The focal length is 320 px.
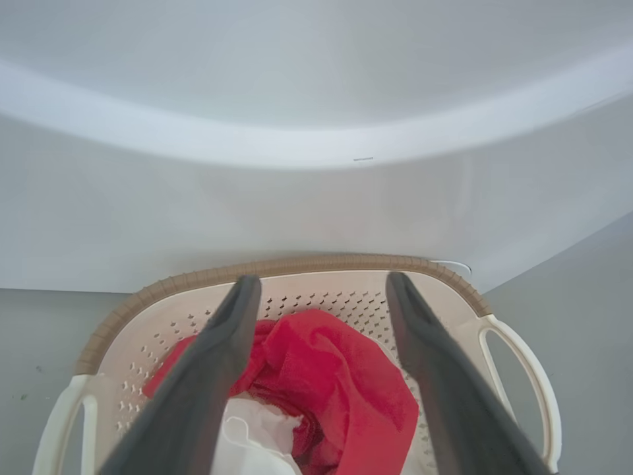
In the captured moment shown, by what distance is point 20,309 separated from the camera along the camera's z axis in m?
0.294

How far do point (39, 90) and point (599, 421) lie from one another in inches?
26.89

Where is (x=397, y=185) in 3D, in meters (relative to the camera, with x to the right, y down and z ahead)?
(0.051, -0.032, 0.201)

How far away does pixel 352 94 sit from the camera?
160 millimetres

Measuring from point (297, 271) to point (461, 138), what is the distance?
0.498 ft

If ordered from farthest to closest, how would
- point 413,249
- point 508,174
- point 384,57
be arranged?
point 413,249 → point 508,174 → point 384,57

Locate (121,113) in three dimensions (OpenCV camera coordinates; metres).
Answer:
(-0.093, -0.059, 0.155)

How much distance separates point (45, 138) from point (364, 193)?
169 mm

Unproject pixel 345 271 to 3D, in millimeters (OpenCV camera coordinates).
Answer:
(25, 29, 271)

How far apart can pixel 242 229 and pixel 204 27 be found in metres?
0.127

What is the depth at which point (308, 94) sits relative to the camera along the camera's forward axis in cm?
16.0

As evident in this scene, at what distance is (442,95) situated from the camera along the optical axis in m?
0.160

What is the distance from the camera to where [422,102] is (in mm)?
163

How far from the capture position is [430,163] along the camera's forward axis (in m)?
0.185

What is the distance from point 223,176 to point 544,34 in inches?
6.55

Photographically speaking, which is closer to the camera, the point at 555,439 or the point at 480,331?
the point at 555,439

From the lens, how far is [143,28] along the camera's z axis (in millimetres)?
132

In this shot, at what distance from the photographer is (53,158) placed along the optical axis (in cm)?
16.2

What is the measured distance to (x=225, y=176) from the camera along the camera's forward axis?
183mm

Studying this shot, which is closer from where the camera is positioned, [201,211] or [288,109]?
[288,109]

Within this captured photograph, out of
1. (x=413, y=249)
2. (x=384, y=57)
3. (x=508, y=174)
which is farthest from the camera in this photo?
(x=413, y=249)

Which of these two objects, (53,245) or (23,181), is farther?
(53,245)

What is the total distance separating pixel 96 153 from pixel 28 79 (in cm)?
3.9
